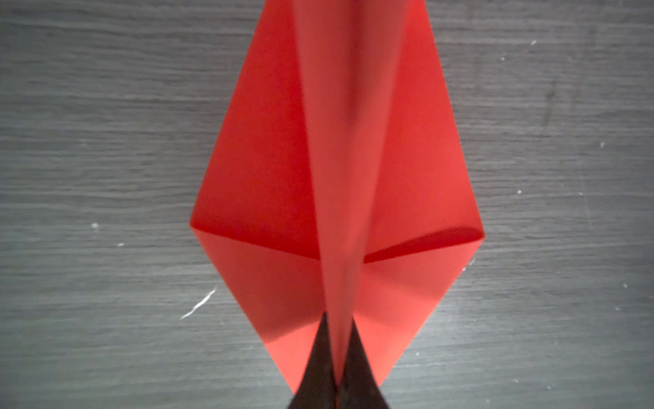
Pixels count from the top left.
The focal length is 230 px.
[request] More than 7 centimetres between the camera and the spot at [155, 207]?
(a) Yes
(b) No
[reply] a
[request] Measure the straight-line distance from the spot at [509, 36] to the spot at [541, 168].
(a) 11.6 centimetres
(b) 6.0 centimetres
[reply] b
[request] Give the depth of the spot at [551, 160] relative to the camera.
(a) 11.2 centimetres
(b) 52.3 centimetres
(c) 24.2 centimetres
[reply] a
